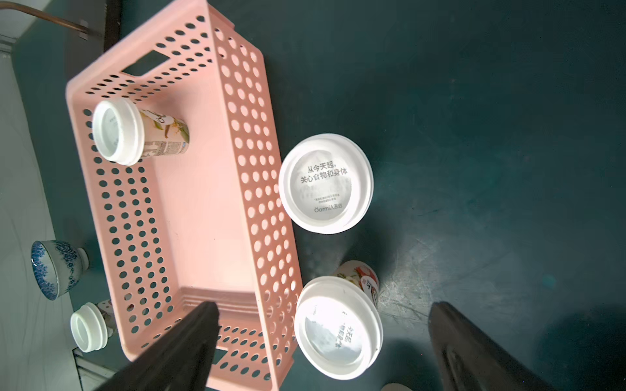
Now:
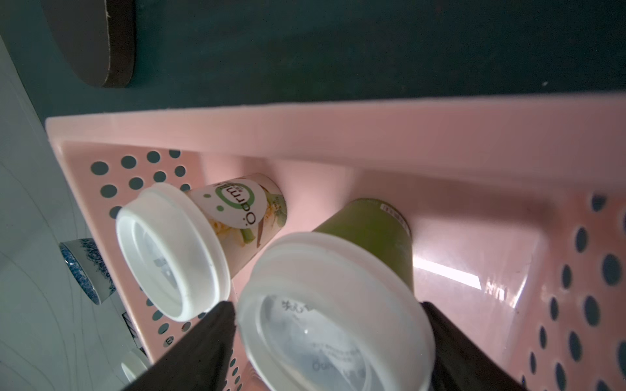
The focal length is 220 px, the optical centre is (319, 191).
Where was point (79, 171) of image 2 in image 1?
[77, 112]
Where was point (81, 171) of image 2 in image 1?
[78, 112]
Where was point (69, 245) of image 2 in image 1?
[42, 241]
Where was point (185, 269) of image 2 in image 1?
[123, 117]
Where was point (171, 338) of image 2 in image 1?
[117, 226]
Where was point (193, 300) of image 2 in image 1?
[126, 134]
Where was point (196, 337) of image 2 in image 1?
on the gripper
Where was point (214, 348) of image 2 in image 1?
on the gripper
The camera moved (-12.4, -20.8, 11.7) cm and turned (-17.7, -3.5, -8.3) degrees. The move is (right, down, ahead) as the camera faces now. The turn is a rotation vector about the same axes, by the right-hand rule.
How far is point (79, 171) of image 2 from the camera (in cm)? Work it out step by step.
Same point in image 1: (77, 112)
Lens distortion: small
With the camera's turn undone = (77, 112) rotated by (17.7, 3.5, 8.3) degrees = (80, -9)
Shift in y = -9 - 171 = -180 px
Pixels from centre = -9 - 191 = -200 px
Depth = (focal length * move down - pixels from centre * move ahead) / shift = (220 * (-20.8) - (-200) * 11.7) / (-180) = (-4576 - (-2340)) / (-180) = -2236 / (-180) = 12.4 cm
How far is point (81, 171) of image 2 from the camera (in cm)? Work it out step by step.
Same point in image 1: (78, 112)
Lens distortion: small
With the camera's turn undone = (78, 112) rotated by (17.7, 3.5, 8.3) degrees = (81, -9)
Shift in y = -9 - 171 = -180 px
Pixels from centre = -9 - 191 = -200 px
Depth = (focal length * move down - pixels from centre * move ahead) / shift = (220 * (-20.8) - (-200) * 11.7) / (-180) = (-4576 - (-2340)) / (-180) = -2236 / (-180) = 12.4 cm
